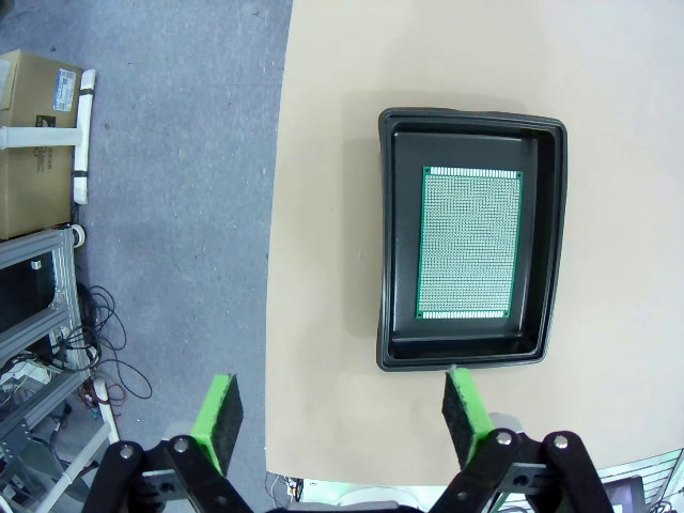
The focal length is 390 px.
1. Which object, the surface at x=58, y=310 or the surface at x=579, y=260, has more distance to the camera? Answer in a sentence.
It would be the surface at x=58, y=310.
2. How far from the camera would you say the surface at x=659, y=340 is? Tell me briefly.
0.305 metres, roughly.
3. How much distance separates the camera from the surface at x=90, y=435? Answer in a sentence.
The surface at x=90, y=435 sits about 1.415 metres away.
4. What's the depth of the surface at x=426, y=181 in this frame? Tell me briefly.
Around 0.275 metres.
